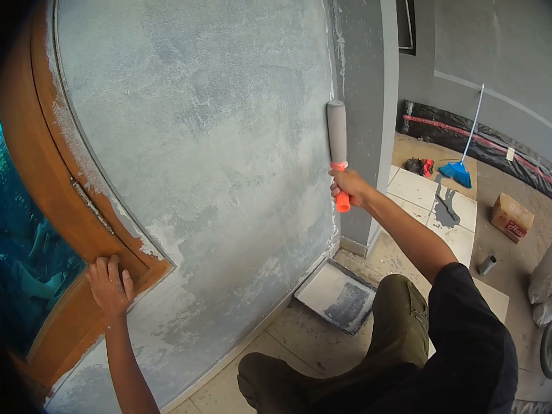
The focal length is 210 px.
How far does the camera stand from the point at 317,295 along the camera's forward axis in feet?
3.094

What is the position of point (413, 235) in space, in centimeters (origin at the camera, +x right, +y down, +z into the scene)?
(27.7, 6.0, 36.5)

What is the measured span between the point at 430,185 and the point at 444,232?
492 mm

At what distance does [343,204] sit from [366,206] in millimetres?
53

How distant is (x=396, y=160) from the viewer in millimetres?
1673

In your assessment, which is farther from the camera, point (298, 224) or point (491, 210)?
point (491, 210)

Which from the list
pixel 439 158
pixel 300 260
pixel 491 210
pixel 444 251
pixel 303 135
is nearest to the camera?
pixel 444 251

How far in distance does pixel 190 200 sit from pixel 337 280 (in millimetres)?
821

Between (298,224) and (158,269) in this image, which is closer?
(158,269)

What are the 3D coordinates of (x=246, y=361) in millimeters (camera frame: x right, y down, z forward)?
(-125, 573, 630)

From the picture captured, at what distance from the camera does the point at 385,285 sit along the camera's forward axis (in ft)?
2.102

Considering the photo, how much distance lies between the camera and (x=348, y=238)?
3.434 feet

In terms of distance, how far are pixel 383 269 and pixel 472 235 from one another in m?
0.771

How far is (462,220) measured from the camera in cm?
106.6

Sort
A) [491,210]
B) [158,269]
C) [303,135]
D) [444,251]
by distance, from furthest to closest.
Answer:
[491,210], [303,135], [158,269], [444,251]

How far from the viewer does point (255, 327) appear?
0.837 m

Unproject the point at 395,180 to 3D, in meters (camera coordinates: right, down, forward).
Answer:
(0.931, -0.209, 1.459)

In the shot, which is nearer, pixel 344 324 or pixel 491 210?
pixel 344 324

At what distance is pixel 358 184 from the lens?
44.7cm

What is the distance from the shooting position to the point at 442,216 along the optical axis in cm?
113.0

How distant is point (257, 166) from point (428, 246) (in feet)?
1.411

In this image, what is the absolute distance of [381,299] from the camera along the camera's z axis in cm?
60.4

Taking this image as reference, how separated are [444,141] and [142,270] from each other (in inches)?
102.36
